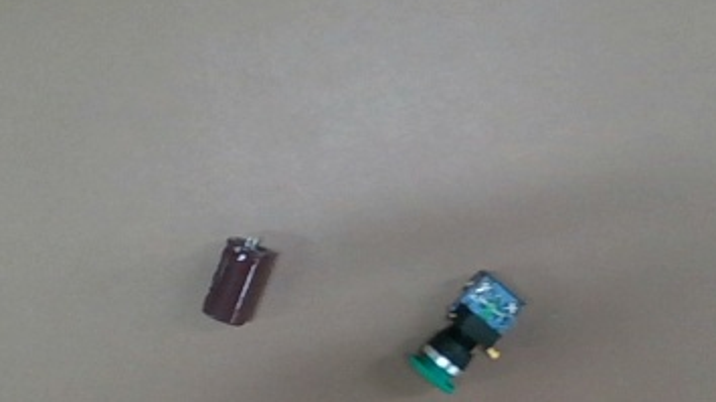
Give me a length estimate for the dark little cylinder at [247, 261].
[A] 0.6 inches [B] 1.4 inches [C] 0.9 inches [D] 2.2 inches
D
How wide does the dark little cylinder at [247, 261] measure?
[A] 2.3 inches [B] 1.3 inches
B
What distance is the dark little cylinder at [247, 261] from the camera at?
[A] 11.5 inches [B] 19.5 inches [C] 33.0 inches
B
